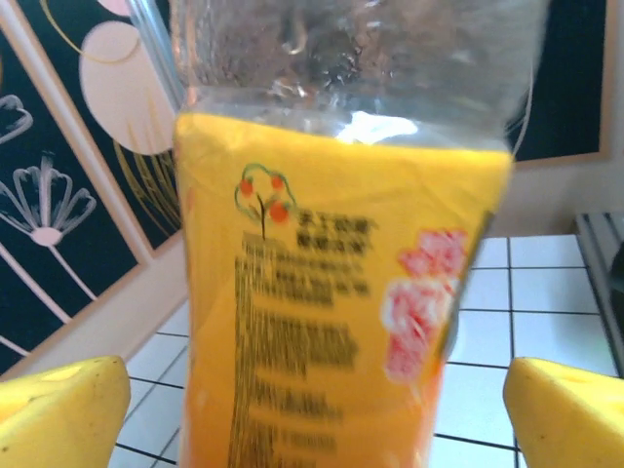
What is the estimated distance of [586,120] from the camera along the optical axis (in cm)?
59.6

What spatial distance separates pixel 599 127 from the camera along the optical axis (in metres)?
0.59

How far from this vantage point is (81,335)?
0.64 m

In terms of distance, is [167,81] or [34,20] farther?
[167,81]

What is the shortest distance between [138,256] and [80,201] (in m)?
0.15

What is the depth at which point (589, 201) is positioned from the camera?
0.65 metres

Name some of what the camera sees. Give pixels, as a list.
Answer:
- orange label [341, 292]

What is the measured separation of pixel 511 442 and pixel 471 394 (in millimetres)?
64

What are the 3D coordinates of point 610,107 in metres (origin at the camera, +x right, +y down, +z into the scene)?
(0.454, -0.194, 0.576)

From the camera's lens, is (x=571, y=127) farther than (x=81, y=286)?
No

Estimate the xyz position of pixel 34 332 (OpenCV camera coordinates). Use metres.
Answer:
(-0.418, 0.147, 0.579)

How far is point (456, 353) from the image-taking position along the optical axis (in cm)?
48.9

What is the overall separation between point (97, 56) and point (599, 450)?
0.84 m

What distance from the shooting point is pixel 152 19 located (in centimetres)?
76.4

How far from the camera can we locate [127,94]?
0.74m

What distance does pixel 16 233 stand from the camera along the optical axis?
56.5cm

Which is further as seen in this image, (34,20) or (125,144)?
(125,144)

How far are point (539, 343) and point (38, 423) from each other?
527 millimetres
